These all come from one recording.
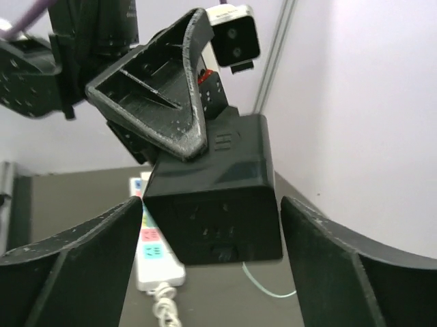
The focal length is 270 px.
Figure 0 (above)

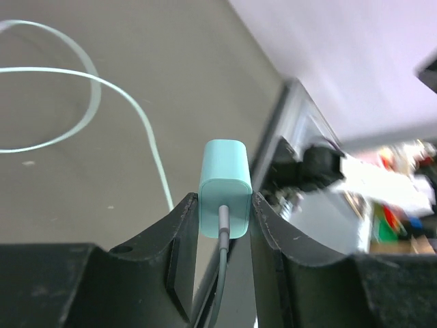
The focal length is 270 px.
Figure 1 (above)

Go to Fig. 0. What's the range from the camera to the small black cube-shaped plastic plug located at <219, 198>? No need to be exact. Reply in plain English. The distance between the lens and the small black cube-shaped plastic plug located at <219, 198> is 111 mm.
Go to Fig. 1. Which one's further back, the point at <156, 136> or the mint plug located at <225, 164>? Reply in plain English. Of the two, the point at <156, 136> and the mint plug located at <225, 164>, the farther is the point at <156, 136>.
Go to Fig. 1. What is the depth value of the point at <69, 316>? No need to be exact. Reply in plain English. The estimated depth of the point at <69, 316> from the camera is 35 mm.
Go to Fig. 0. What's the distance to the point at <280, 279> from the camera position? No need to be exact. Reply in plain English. The distance from the camera to the point at <280, 279> is 543 mm.
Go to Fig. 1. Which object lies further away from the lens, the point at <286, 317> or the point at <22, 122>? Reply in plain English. Of the point at <286, 317> and the point at <22, 122>, the more distant from the viewpoint is the point at <22, 122>.
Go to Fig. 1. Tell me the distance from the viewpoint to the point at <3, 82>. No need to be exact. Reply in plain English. The scene depth at the point at <3, 82> is 292 mm.
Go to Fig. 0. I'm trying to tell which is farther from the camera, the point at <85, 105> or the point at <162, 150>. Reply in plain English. Between the point at <85, 105> and the point at <162, 150>, the one lying at greater depth is the point at <85, 105>.
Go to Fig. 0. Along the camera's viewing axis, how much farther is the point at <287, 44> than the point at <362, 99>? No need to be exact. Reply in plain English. From the viewpoint, the point at <287, 44> is farther than the point at <362, 99> by approximately 178 mm.
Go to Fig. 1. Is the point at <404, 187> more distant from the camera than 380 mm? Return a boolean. true
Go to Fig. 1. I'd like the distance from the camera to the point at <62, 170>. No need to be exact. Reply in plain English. The z-distance from the camera to the point at <62, 170> is 319 mm.
